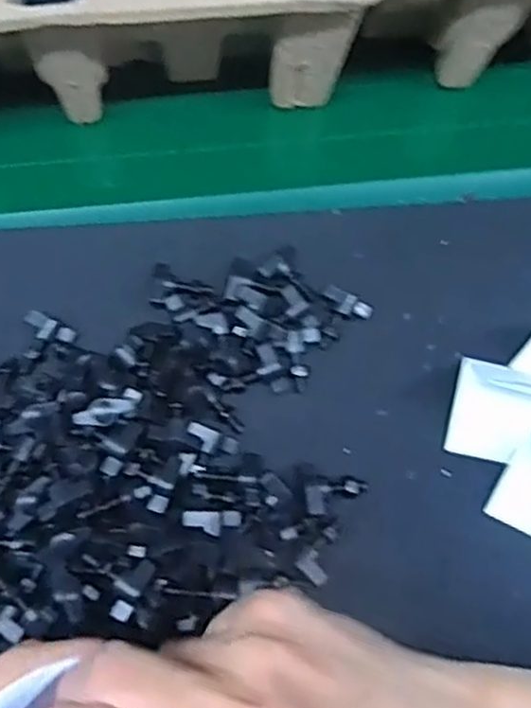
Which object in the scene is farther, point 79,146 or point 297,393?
point 79,146

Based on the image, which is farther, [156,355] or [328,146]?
[328,146]

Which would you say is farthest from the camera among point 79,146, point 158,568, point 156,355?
point 79,146

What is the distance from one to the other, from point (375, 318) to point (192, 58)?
189 millimetres

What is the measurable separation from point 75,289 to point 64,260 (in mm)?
19

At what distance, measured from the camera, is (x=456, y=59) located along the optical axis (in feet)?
1.370

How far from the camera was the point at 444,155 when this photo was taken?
483 mm

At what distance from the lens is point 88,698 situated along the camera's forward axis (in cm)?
20.4

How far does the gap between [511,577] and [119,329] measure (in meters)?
0.222

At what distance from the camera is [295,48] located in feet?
1.246

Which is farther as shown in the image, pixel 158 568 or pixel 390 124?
pixel 390 124

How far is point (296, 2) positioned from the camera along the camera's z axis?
0.335 metres

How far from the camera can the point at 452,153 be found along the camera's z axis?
484 mm

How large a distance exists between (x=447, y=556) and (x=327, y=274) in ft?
0.489

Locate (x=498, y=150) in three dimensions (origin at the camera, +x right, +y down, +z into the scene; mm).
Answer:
(153, -136, 487)

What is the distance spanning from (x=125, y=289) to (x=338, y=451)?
0.457 ft

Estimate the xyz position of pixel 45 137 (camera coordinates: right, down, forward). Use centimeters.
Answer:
(-13.6, -13.4, 42.8)

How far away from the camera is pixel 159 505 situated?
1.107ft

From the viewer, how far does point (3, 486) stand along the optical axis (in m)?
0.328

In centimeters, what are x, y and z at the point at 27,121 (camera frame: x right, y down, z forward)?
(-14.7, -14.4, 42.6)

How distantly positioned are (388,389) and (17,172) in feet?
0.835

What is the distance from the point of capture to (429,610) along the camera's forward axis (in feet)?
1.194

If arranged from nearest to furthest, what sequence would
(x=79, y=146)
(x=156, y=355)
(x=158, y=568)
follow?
(x=158, y=568) → (x=156, y=355) → (x=79, y=146)
